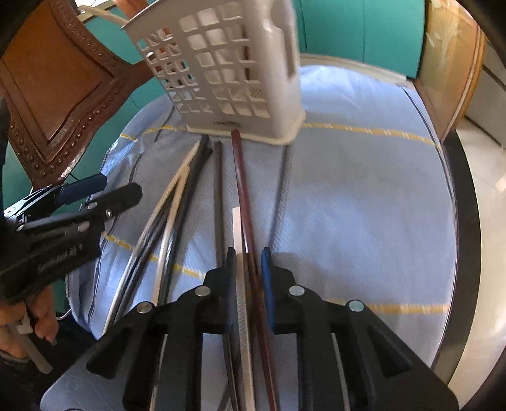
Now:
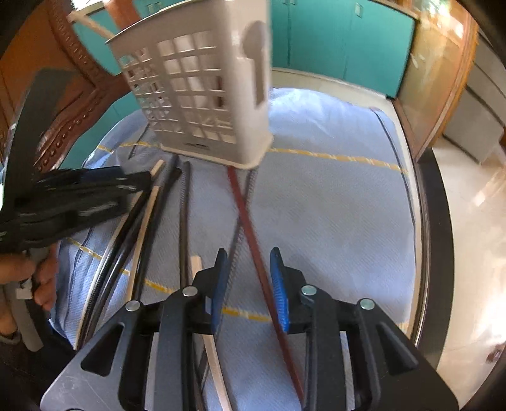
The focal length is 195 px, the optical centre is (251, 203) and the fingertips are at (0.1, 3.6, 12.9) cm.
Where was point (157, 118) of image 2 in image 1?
[182, 99]
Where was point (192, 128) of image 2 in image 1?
[221, 105]
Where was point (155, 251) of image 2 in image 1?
[187, 235]
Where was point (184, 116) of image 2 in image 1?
[212, 93]
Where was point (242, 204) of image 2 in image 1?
[279, 182]
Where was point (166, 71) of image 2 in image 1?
[190, 47]
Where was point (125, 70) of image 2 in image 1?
[146, 53]
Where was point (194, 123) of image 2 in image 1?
[223, 99]
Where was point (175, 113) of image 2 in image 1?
[203, 91]
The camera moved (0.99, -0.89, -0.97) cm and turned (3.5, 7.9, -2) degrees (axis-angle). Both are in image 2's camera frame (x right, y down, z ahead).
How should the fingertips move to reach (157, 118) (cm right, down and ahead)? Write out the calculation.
Same point in image 1: (182, 99)
Lens distortion: too large to triangulate
Depth by eye: about 17.5 cm
Right of the camera: about -10.0 cm
Down from the camera: about -9.1 cm
From the fingertips = (right, down, depth) - fingertips = (-10.0, -9.1, 17.5) - (0.1, 3.6, 12.9) = (-10.1, -12.7, 4.6) cm
Between the fingers? no
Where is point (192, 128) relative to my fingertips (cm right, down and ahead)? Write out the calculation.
Same point in image 1: (221, 105)
Lens distortion: too large to triangulate
Depth by eye: about 16.7 cm
Right of the camera: about -5.5 cm
Down from the camera: about -7.1 cm
From the fingertips = (right, down, depth) - fingertips = (-5.5, -7.1, 16.7) - (0.1, 3.6, 12.9) = (-5.6, -10.7, 3.8) cm
Between the fingers? no
